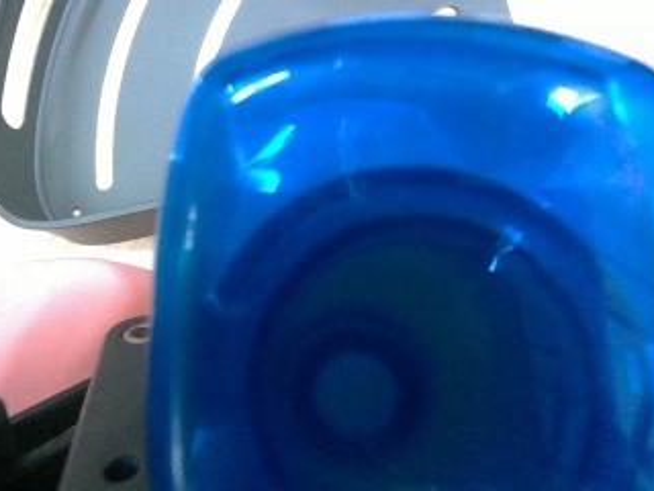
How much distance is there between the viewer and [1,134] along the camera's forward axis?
16.2 cm

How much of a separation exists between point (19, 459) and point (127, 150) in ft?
0.52

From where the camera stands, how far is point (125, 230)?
0.17 meters

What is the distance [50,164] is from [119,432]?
0.580 feet

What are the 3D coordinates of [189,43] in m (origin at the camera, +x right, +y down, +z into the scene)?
(-0.063, -0.092, 0.198)

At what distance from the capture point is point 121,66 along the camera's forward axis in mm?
195

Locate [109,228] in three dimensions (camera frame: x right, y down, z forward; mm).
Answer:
(-84, -7, 165)

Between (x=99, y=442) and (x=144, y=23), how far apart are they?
202 mm

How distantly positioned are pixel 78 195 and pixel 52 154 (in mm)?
23

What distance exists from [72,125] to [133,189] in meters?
0.04

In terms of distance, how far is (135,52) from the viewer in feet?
0.64

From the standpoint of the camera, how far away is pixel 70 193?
0.611 ft

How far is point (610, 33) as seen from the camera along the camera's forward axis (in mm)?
207

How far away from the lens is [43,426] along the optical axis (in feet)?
0.20

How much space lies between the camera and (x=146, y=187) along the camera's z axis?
189 mm

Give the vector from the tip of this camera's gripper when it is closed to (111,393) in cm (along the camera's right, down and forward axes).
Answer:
(-3.0, 1.2, -5.6)

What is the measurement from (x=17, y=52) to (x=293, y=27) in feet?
0.38

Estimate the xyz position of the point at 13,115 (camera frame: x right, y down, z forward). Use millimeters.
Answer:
(-127, -53, 170)

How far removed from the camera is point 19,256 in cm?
18.4
